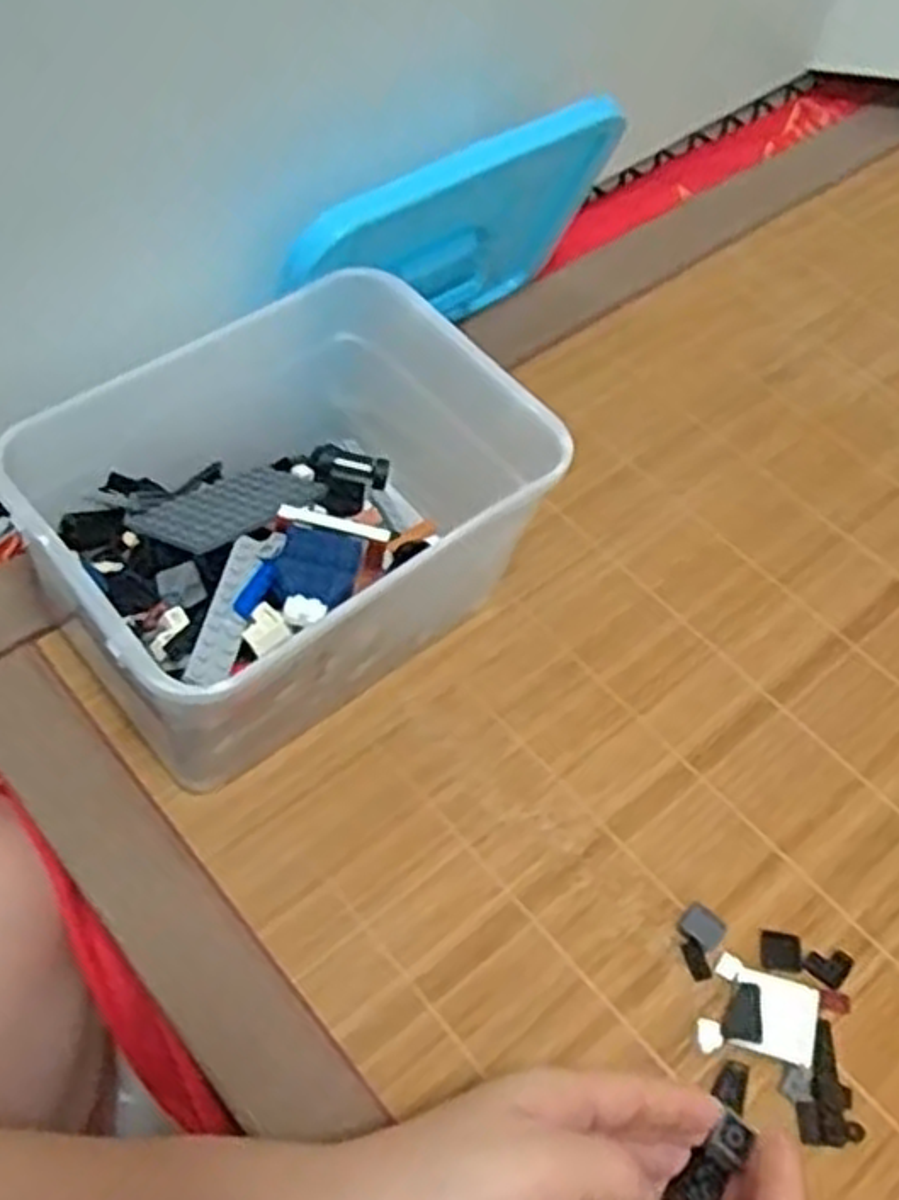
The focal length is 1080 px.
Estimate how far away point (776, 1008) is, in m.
0.433
